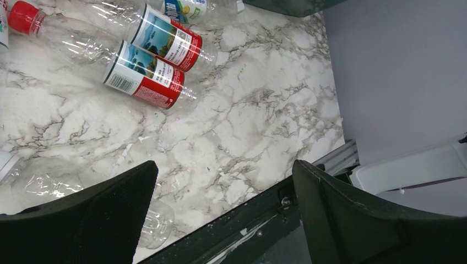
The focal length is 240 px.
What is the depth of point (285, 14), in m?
0.60
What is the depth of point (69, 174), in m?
0.30
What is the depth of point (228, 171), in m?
0.47
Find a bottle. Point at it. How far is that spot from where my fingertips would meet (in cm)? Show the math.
Where the fingertips would meet: at (224, 164), depth ≈ 14.9 cm
Bottle: at (99, 56), depth ≈ 30.2 cm
Ahead = object depth - fingertip depth = 30.2 - 14.9 = 15.3 cm
Right of the fingertips ≈ -16.6 cm
Down from the fingertips ≈ -11.9 cm
Straight-line distance = √(ahead² + right² + down²) = √(15.3² + (-16.6)² + (-11.9)²) = 25.5 cm
